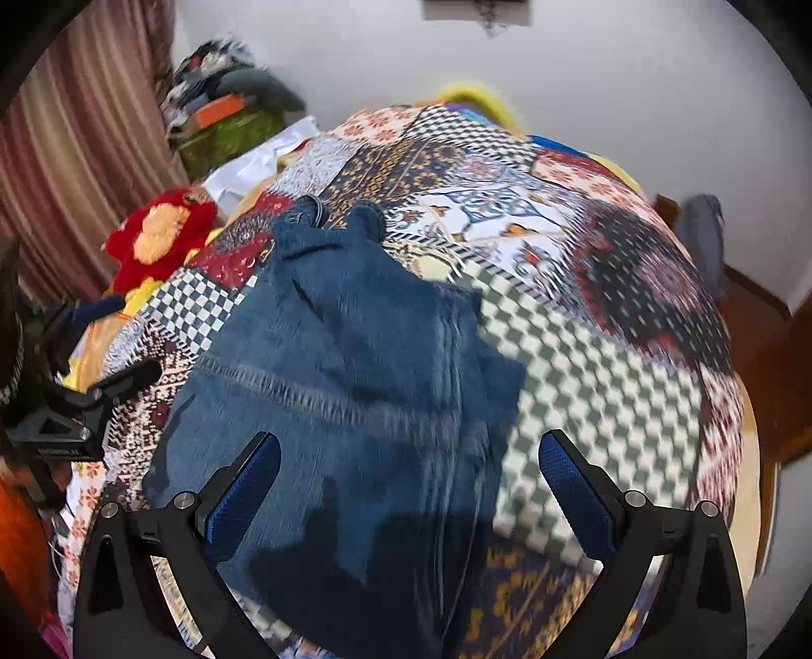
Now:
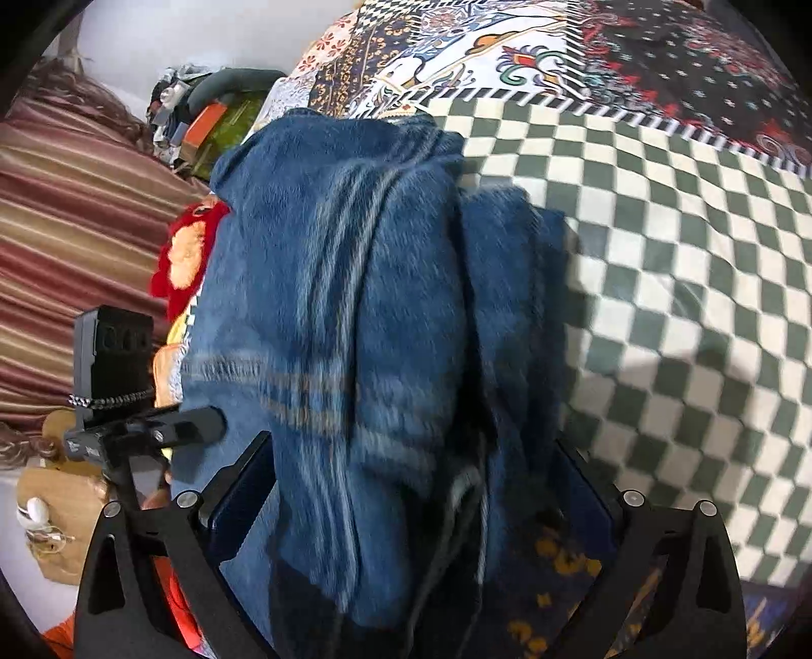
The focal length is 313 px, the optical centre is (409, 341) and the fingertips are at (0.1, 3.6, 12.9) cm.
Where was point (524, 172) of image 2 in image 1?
[509, 338]
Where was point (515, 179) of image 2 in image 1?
[504, 341]
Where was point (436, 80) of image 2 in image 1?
[476, 246]
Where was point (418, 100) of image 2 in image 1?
[461, 256]
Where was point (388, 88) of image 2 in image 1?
[440, 229]
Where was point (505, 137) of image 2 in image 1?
[504, 309]
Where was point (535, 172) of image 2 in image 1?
[514, 340]
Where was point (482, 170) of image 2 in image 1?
[487, 327]
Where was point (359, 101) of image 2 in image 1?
[408, 218]
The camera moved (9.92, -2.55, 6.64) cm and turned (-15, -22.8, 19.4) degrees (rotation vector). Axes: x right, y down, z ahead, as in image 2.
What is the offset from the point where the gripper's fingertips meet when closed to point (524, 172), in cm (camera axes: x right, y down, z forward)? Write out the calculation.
In image 1: (509, 338)
Lens distortion: too large to triangulate
Estimated depth: about 11.8 cm
Right of the camera: about 5.1 cm
Down from the camera: about -7.6 cm
From the fingertips = (right, down, depth) - fingertips = (5.1, -7.6, 11.8) - (0.1, 3.6, 12.9) = (5.0, -11.2, -1.1) cm
If I closed now, would that point be between the fingertips? no
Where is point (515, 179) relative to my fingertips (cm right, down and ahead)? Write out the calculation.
In image 1: (504, 341)
Lens distortion: too large to triangulate
Estimated depth: about 12.0 cm
Right of the camera: about 4.7 cm
Down from the camera: about -7.2 cm
From the fingertips = (right, down, depth) - fingertips = (4.7, -7.2, 12.0) - (0.1, 3.6, 12.9) = (4.6, -10.8, -0.9) cm
If I closed now, would that point be between the fingertips? no
